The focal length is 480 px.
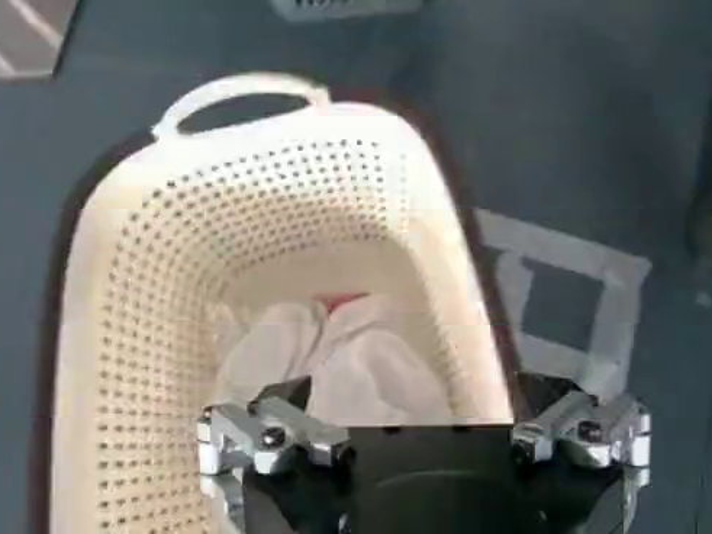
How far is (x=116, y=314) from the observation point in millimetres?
424

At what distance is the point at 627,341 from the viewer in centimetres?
48.7

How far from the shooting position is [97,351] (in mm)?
397

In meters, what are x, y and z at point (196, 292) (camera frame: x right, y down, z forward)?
(-0.163, 0.027, 0.512)

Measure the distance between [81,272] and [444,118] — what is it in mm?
460

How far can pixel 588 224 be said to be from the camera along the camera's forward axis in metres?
0.547

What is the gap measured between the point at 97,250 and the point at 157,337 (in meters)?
0.097

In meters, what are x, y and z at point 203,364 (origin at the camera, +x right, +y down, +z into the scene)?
(-0.153, 0.100, 0.501)

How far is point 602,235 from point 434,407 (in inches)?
11.36

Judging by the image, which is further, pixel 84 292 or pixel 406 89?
pixel 406 89

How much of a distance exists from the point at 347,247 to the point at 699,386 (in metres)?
0.399

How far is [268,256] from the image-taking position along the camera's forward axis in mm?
541

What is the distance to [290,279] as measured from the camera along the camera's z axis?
0.540 metres

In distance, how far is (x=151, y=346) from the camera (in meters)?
0.454

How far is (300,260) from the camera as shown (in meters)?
0.550

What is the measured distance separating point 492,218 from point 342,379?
0.266 m

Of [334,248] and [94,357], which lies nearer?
[94,357]

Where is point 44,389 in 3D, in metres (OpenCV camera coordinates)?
(-0.213, 0.085, 0.347)

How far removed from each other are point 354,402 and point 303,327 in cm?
9.9

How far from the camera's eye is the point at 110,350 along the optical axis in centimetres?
41.0

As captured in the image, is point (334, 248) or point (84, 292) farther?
point (334, 248)
